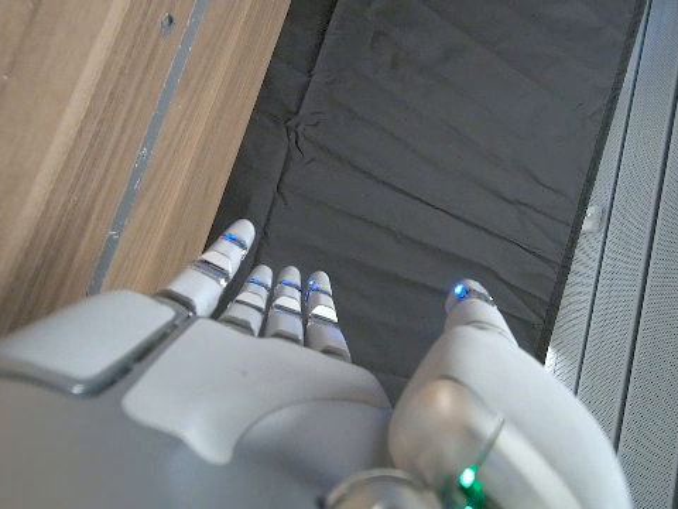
Depth-wise, of the point at 579,198 and the point at 158,248, the nearer is the point at 158,248.
The camera sees the point at 591,313 at a depth of 142.6 cm.
The z-distance from the camera to the point at 153,77 is 23.1 cm.
Relative to the camera, the point at 236,127 sits at a depth of 46.9 cm.
Measured point to point, the point at 591,313 and the point at 369,108 are 143.0 cm apart.
The point at 432,190 is at a depth of 74.0 cm.
